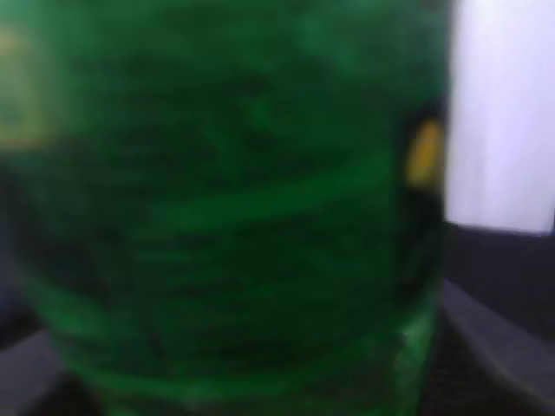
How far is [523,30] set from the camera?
172 millimetres

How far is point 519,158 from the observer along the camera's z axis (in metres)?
0.186

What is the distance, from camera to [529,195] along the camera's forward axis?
182mm

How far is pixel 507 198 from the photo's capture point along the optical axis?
18.4 centimetres

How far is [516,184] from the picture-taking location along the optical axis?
0.607 feet

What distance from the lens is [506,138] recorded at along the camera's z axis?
187 millimetres
